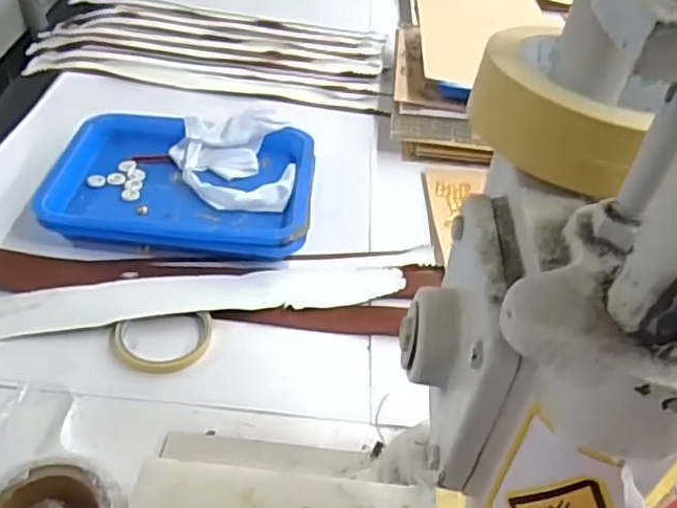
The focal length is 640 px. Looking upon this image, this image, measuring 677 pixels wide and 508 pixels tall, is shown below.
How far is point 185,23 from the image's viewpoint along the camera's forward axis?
1.07 meters

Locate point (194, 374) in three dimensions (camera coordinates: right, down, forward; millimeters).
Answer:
(-130, 108, 574)

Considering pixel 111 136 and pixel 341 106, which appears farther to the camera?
pixel 341 106

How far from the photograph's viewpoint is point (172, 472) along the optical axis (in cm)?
43.0

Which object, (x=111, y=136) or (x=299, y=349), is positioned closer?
(x=299, y=349)

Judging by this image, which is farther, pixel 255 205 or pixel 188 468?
pixel 255 205

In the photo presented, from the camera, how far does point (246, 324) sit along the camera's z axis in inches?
24.27

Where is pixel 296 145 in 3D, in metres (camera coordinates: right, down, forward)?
(-0.052, -0.133, 0.793)

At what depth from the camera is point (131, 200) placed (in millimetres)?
712

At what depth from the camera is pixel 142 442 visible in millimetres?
507

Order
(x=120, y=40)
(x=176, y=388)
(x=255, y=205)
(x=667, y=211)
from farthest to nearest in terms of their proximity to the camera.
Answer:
1. (x=120, y=40)
2. (x=255, y=205)
3. (x=176, y=388)
4. (x=667, y=211)

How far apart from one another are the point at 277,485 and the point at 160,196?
1.290ft

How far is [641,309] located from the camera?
0.19 m

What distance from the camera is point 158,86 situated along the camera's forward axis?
3.044ft

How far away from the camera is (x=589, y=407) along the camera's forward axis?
20.0 cm

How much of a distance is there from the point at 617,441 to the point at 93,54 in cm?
97.4

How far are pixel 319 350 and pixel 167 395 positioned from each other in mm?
144

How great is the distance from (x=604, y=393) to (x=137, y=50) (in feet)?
3.17

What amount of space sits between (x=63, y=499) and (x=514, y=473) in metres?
0.34

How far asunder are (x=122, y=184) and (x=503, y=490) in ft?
1.95

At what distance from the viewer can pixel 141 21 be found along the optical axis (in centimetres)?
106.7

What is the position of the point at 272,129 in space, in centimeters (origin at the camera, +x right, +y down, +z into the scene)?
(-8.2, -15.4, 80.1)

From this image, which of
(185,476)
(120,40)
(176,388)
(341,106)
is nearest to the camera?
(185,476)
